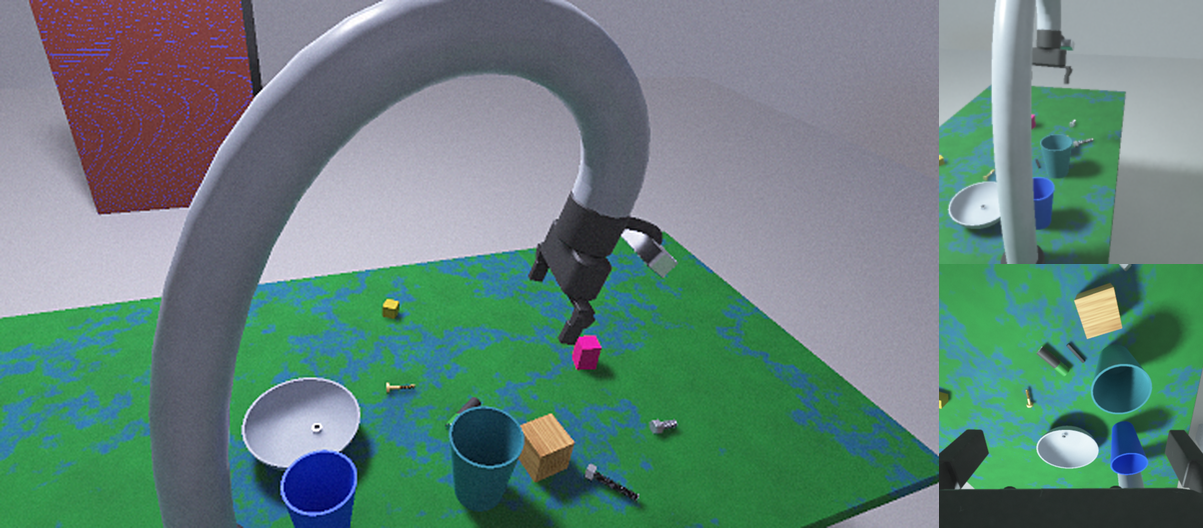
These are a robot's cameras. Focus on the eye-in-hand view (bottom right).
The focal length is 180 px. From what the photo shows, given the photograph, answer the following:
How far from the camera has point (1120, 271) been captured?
263 mm

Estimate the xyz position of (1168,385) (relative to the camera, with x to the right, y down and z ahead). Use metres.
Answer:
(0.212, -0.022, 0.368)

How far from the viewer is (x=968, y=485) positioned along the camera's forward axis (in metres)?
2.438

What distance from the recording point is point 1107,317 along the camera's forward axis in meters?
0.253

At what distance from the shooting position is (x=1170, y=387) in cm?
37.0

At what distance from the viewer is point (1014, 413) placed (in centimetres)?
45.9

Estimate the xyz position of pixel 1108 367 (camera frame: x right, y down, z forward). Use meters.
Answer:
(0.052, -0.039, 0.244)

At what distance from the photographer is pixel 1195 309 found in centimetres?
27.6

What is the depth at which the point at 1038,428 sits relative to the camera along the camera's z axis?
1.585 ft

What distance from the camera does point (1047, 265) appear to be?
10.76 inches

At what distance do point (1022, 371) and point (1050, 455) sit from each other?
0.792 feet

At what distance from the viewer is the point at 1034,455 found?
0.552m

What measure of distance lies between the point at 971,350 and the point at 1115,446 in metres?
0.338

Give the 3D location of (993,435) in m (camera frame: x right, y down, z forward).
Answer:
(-0.195, 0.103, 0.513)
